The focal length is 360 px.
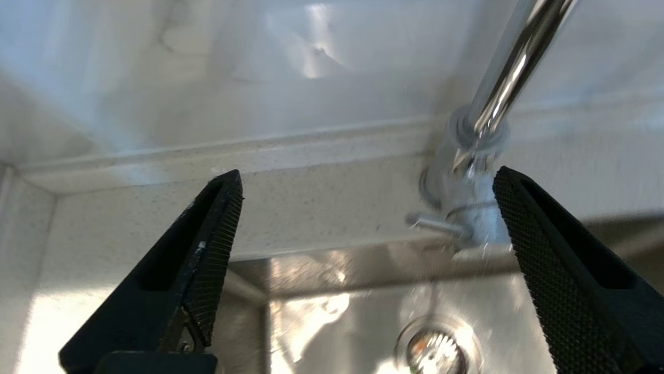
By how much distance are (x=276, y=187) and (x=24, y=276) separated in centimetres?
26.3

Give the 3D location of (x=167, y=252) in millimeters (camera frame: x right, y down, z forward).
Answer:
(-40, 16, 88)

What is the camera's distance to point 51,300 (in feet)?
1.15

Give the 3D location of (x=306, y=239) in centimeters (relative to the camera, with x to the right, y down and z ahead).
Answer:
(-2.6, 5.4, 36.2)

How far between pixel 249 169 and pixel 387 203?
15.9cm

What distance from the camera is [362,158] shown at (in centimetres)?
40.1

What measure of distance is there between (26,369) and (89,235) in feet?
0.42

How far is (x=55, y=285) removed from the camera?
1.169 feet

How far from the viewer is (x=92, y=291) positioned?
0.35 m

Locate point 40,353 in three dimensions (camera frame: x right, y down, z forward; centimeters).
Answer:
(-26.6, 15.2, 32.6)

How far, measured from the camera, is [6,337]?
330 mm

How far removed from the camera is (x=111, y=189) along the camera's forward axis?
41.1cm

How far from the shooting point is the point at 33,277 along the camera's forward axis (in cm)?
36.1

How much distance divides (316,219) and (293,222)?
0.03 metres

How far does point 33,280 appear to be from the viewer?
0.36 meters

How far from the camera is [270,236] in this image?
36.7 cm
